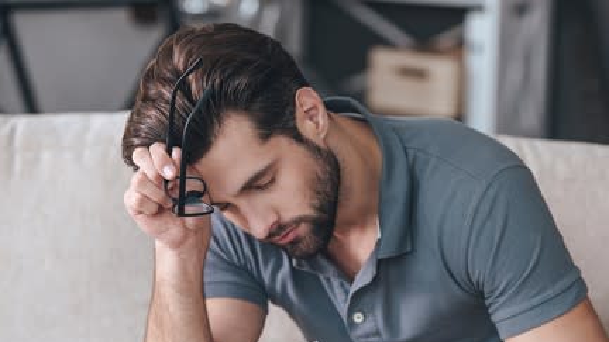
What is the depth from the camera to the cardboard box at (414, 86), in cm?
501.2
